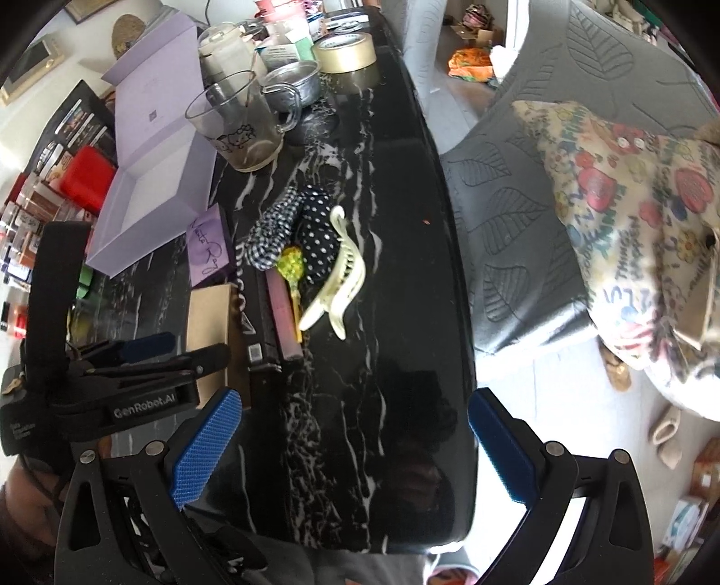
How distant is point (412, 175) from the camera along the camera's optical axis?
245 millimetres

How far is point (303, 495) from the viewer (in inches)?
7.23

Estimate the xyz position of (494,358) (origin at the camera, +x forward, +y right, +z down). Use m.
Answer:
(0.364, 0.205, 0.076)

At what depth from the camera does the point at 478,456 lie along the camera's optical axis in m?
0.173

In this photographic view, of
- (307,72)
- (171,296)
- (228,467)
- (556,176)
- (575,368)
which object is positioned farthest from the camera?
(575,368)

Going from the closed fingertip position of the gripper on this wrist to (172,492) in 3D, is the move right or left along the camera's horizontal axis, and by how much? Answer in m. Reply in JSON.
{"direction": "left", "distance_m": 0.052}

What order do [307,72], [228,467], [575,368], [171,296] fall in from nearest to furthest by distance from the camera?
1. [228,467]
2. [171,296]
3. [307,72]
4. [575,368]

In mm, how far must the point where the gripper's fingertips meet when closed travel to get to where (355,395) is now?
77

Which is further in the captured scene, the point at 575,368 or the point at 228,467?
the point at 575,368

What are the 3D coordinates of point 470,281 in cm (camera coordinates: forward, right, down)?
(40.4, 18.2, -4.0)

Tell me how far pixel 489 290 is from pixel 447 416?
0.242 meters

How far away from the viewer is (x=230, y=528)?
0.183 meters

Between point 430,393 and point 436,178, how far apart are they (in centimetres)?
19.5

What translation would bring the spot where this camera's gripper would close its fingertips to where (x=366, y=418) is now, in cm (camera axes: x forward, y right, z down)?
(6.4, 0.8, 4.6)

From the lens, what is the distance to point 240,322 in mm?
211

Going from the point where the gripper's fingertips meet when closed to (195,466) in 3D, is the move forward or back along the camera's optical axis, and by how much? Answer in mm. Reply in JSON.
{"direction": "back", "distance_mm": 61}

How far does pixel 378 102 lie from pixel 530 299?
31.9 cm

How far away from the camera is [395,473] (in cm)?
17.7

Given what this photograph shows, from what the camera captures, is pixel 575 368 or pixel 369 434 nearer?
pixel 369 434

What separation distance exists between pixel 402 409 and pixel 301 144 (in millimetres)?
307

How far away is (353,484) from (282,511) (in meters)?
0.071

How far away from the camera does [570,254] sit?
0.226m

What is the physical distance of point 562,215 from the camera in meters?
0.166

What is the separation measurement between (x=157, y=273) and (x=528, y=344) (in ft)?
1.573

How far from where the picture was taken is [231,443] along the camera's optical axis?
0.207 meters

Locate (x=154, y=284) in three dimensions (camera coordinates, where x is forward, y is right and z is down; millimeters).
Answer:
(282, -252, -29)
